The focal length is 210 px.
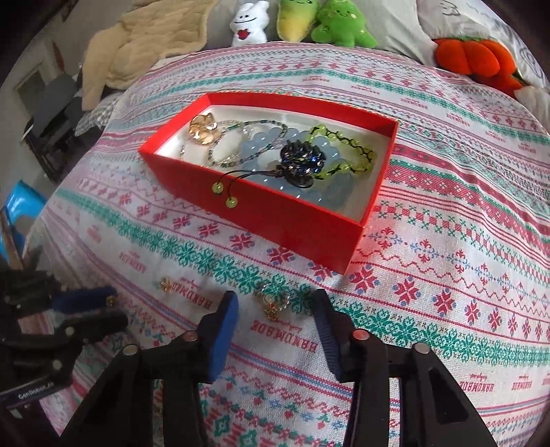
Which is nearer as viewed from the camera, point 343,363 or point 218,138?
point 343,363

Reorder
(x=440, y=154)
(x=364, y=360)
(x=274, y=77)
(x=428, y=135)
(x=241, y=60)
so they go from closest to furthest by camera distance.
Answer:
(x=364, y=360) → (x=440, y=154) → (x=428, y=135) → (x=274, y=77) → (x=241, y=60)

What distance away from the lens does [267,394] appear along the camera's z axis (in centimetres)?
9.5

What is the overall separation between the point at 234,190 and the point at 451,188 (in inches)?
6.79

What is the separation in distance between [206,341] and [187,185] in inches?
4.26

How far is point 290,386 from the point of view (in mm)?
96

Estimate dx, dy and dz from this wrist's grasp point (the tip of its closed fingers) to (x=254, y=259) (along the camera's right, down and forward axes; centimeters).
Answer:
(-1.5, -2.5, 0.7)

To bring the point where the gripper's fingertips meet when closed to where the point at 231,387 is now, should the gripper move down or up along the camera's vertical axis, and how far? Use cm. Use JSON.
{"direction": "down", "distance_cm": 4.9}

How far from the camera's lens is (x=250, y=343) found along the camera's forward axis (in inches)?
4.40

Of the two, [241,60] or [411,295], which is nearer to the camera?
[411,295]

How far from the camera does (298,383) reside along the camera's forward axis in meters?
0.097

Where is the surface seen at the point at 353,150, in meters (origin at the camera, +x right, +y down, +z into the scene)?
(0.049, -0.057, 0.118)

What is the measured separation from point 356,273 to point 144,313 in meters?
0.150

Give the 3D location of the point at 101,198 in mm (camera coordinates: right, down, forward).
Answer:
(-205, -51, 182)

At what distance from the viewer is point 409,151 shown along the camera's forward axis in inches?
5.97

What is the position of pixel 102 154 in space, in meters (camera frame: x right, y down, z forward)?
(-0.282, -0.141, 0.238)

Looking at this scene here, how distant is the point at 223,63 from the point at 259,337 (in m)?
0.461

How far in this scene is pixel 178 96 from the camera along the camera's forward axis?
0.269m

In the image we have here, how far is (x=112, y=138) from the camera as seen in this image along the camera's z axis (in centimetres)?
27.3

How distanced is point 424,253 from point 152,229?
0.214 meters

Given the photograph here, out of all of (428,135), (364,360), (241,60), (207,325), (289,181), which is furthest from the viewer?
(241,60)

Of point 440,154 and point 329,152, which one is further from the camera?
point 440,154

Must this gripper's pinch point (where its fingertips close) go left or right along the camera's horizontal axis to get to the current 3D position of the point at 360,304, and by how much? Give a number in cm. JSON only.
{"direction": "right", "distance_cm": 4.8}

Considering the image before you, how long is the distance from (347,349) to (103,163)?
35.4 cm

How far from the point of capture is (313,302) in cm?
11.1

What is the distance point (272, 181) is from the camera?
11.2 centimetres

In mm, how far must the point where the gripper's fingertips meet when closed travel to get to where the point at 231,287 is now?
30
